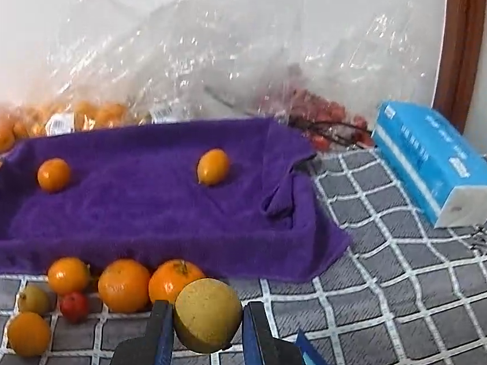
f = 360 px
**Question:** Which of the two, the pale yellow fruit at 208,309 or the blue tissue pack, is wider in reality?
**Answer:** blue tissue pack

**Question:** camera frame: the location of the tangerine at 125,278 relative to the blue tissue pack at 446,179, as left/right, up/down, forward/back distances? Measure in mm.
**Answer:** 278 to the left, then 80 down, then 16 back

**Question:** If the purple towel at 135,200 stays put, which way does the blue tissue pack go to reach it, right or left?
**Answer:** left

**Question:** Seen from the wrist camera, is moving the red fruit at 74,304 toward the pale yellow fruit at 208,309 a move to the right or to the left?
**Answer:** right

